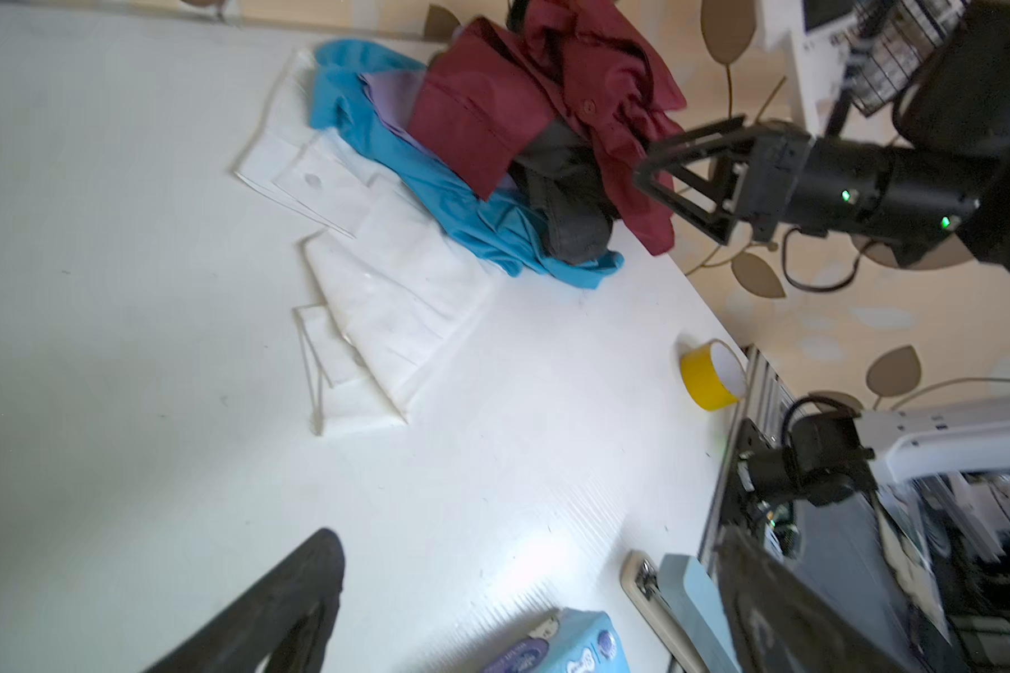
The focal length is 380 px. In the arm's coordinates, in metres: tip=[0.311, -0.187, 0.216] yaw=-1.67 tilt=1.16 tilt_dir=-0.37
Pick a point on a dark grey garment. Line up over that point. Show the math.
Dark grey garment: at (553, 169)
Where the gripper would land: (354, 594)
Gap right in the picture ≈ 0.100 m
Gap up in the picture ≈ 0.379 m
Picture right, in the arm's axes = (cos(yaw), sin(yaw)) = (cos(-1.67), sin(-1.67)) = (-0.099, -0.995)
Picture up, in the arm's axes = (-sin(yaw), cos(yaw)) = (0.995, -0.099)
Move = gap right * picture right + gap up * picture up = 0.100 * (-0.099, -0.995) + 0.379 * (0.995, -0.099) = (0.367, -0.137) m
New position = tip + move = (0.311, -0.187) + (0.367, -0.137) = (0.678, -0.324) m
Distance to move = sqrt(0.367^2 + (-0.137)^2) = 0.392 m
Lined up before the move (within 0.02 m)? 0.392 >= 0.02, so no
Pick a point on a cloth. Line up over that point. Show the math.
Cloth: at (579, 68)
Where the gripper would land: (354, 594)
Gap right in the picture ≈ 0.069 m
Gap up in the picture ≈ 0.390 m
Picture right, in the arm's axes = (cos(yaw), sin(yaw)) = (cos(-1.67), sin(-1.67)) = (-0.099, -0.995)
Picture up, in the arm's axes = (-sin(yaw), cos(yaw)) = (0.995, -0.099)
Move = gap right * picture right + gap up * picture up = 0.069 * (-0.099, -0.995) + 0.390 * (0.995, -0.099) = (0.381, -0.107) m
New position = tip + move = (0.311, -0.187) + (0.381, -0.107) = (0.692, -0.294) m
Distance to move = sqrt(0.381^2 + (-0.107)^2) = 0.396 m
Lined up before the move (within 0.02 m)? 0.396 >= 0.02, so no
